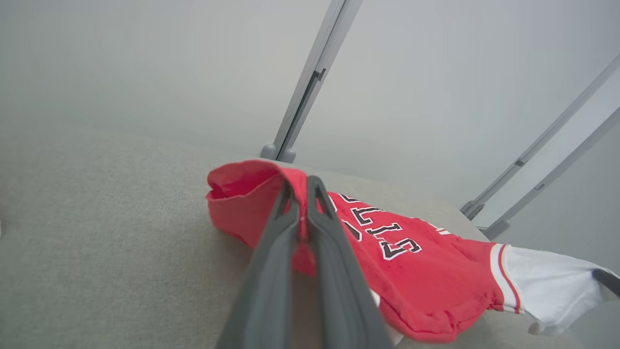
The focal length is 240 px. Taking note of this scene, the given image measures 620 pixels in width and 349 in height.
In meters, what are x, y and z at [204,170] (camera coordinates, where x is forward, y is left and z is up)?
(0.336, 0.146, -0.003)

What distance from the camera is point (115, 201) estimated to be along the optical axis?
0.240m

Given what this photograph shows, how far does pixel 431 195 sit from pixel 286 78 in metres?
0.470

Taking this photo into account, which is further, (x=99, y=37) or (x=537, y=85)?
(x=537, y=85)

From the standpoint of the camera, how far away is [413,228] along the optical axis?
329mm

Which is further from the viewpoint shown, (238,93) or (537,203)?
(537,203)

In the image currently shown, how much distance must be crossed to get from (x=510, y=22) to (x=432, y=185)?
0.621m

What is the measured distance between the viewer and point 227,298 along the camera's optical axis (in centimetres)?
20.9

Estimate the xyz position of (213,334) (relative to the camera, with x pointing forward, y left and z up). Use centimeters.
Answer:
(18.5, 7.4, -13.1)

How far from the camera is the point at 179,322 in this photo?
182 millimetres

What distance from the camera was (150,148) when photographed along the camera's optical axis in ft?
1.107

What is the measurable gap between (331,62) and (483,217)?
3.775 feet

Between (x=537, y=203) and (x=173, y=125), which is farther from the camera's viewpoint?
(x=537, y=203)

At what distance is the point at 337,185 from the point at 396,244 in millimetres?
171

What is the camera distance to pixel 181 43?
0.510 meters

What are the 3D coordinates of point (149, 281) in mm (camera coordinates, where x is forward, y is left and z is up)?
(196, 132, -95)

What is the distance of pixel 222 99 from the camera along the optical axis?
1.981 feet

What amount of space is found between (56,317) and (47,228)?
0.269ft

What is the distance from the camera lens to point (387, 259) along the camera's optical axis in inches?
10.30

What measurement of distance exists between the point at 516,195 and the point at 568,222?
0.220 m

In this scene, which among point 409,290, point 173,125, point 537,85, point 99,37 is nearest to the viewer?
point 409,290

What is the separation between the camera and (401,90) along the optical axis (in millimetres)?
704

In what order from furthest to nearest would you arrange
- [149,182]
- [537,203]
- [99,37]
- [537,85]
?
[537,203] > [537,85] > [99,37] > [149,182]
